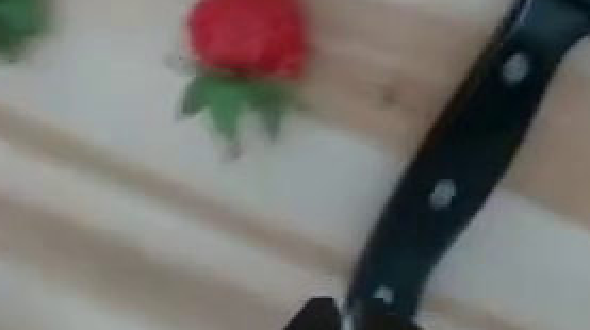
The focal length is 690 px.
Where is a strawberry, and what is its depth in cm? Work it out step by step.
Pixel: (246, 22)
Opposite edges: (190, 46), (307, 55)
Apparent size = √((307 - 190)² + (55 - 46)²) = 117 px
Real size ≈ 3.0 cm
Distance from the camera = focal length × real size / apparent size = 690 × 3.0 / 117 = 17.7 cm
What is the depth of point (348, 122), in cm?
19.7
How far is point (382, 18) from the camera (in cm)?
18.5
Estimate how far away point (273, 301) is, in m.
0.221
